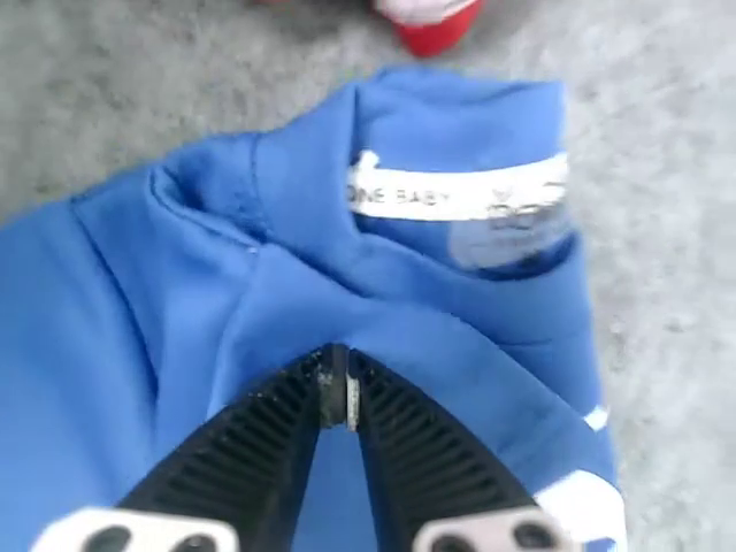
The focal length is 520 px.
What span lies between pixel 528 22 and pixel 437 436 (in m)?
0.104

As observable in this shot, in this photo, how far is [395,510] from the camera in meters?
0.082

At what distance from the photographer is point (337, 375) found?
0.120 m

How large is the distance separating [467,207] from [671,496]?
0.125 metres

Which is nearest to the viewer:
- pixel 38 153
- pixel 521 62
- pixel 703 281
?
pixel 38 153

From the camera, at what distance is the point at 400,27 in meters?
0.119

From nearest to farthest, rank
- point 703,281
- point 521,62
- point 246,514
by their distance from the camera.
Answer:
point 246,514 < point 521,62 < point 703,281

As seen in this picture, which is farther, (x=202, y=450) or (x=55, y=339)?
(x=55, y=339)

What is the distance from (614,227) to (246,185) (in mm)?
102

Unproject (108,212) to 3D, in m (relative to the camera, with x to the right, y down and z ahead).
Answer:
(-0.059, -0.014, 0.113)

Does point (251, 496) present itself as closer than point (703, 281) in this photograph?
Yes

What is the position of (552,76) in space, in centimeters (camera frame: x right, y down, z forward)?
(4.5, -5.2, 13.6)

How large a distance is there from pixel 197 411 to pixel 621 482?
0.131m

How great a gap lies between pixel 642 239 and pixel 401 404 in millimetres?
91

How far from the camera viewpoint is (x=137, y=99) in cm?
11.4

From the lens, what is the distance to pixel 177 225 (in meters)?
0.113

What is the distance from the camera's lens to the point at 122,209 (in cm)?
11.3

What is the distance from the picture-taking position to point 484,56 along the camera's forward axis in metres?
0.131

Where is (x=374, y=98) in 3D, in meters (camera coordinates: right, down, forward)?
(-0.001, -0.040, 0.117)

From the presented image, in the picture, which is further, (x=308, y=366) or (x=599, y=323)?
(x=599, y=323)

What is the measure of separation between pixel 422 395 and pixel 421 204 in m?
0.044

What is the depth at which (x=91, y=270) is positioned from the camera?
0.113 meters

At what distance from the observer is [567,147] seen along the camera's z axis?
0.141 m
